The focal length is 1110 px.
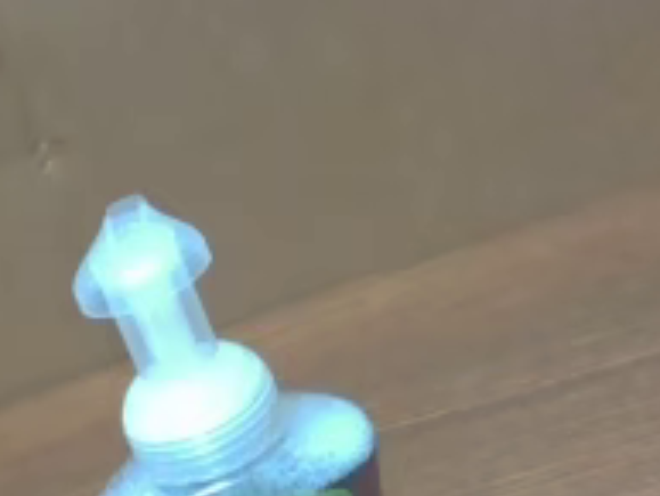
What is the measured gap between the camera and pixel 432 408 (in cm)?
48.6

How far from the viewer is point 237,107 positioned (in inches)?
23.03

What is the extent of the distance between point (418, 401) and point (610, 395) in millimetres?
80

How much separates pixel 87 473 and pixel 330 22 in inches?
9.95

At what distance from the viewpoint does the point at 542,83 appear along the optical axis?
0.597 meters

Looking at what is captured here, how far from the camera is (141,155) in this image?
588 millimetres

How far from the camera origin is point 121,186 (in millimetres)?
593

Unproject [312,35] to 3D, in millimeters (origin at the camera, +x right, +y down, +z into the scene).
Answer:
(-11, -104, 576)

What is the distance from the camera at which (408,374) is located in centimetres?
52.0

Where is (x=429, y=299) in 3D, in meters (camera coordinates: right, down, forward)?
(0.048, 0.027, 0.584)

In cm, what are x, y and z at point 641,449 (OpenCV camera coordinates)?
(11.0, 7.4, 42.0)

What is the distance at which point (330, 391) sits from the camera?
528 mm

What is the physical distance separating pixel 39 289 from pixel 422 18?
0.804 feet

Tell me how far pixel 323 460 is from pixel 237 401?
0.028 m

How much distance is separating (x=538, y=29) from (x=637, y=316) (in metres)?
0.160

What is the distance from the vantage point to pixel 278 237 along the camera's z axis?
612mm

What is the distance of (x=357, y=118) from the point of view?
59.3 cm

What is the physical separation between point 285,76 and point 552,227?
0.526ft
